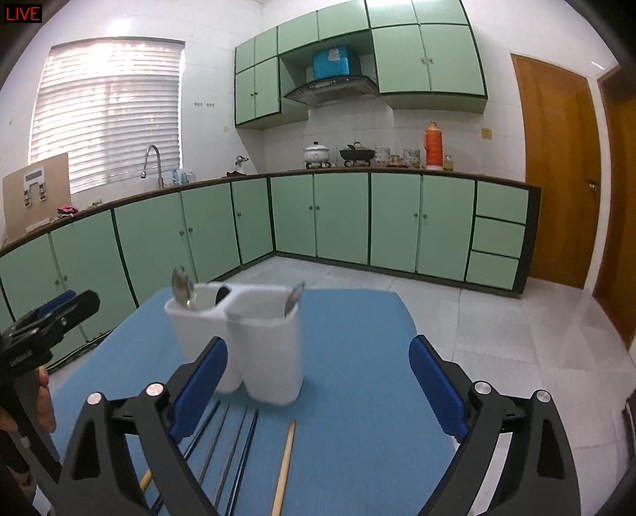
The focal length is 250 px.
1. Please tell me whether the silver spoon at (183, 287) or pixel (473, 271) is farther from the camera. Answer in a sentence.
That's pixel (473, 271).
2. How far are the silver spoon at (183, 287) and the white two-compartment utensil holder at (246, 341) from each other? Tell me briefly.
Estimated: 0.11 m.
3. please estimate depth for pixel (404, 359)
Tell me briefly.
Maybe 0.31 m.
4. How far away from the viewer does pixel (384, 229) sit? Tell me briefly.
Looks like 1.68 m.
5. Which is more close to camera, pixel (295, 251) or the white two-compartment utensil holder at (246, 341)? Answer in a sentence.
The white two-compartment utensil holder at (246, 341) is the nearer one.
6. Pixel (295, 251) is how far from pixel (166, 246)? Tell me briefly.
1.15 m or so.
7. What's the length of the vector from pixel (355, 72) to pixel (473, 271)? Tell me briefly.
~1.94 m
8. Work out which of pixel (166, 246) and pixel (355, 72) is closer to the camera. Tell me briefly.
Closer: pixel (166, 246)
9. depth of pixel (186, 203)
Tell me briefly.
1.41 m or so.
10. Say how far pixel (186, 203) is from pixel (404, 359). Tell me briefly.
About 1.59 m, straight-line.
